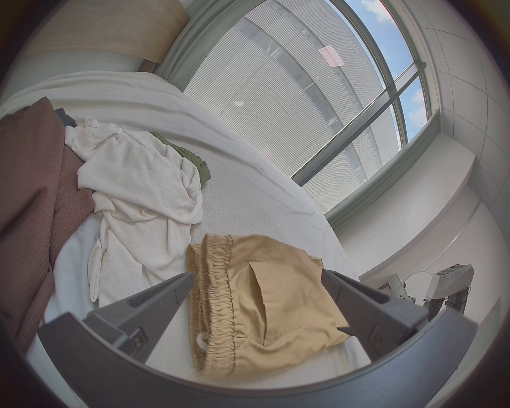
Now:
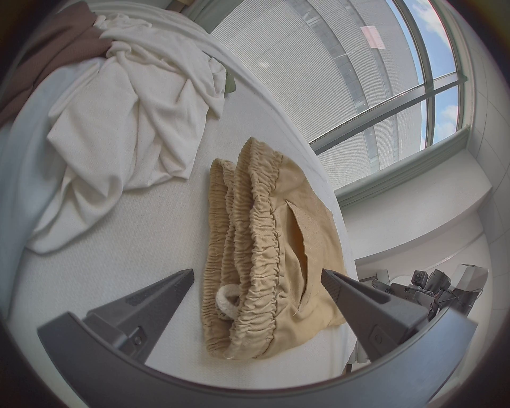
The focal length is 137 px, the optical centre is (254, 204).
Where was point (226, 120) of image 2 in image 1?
[207, 219]
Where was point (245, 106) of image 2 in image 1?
[222, 186]
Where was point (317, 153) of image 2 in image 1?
[302, 183]
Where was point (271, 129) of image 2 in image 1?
[249, 196]
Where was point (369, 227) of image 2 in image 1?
[368, 239]
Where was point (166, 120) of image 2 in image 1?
[166, 271]
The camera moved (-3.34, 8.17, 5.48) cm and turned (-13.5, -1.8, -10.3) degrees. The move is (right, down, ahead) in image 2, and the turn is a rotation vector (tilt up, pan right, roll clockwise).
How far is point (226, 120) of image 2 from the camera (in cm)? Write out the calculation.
Same point in image 1: (207, 219)
Lens distortion: too large to triangulate
Depth: about 18.6 cm
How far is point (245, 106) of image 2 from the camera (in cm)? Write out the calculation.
Same point in image 1: (222, 186)
Lens distortion: too large to triangulate
Depth: about 26.8 cm
